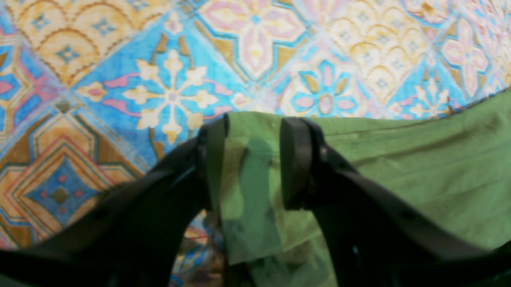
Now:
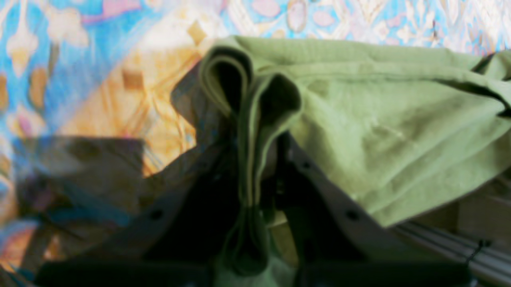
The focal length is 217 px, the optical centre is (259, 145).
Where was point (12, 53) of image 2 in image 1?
[171, 134]
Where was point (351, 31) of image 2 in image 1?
[368, 111]
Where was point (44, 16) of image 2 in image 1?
[187, 116]
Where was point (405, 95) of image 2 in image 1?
[419, 158]
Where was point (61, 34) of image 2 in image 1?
[193, 124]
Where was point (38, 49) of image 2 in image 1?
[182, 132]
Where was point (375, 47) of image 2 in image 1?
[388, 122]
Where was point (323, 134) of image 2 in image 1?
hidden
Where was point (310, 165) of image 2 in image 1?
on the gripper
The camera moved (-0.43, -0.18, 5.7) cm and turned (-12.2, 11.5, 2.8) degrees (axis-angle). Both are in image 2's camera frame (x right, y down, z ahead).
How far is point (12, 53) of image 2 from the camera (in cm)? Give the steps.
Match in image 1: (171, 134)
Lens distortion: too large to triangulate
Depth by eye ~ 7.3 cm
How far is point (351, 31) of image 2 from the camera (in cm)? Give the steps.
Match in image 1: (368, 111)
Lens distortion: small
With the camera's turn undone = (368, 111) rotated by (12.2, -11.5, -2.8) degrees = (319, 61)
Disparity in x = 319 - 351 = -32 px
Pixels from centre = 319 - 259 = 60 px
Depth = (focal length * move right - pixels from centre * move ahead) / disparity = (217 * (-0.43) - 60 * 5.7) / (-32) = (-93.31 - 342) / (-32) = -435.31 / (-32) = 13.6 cm
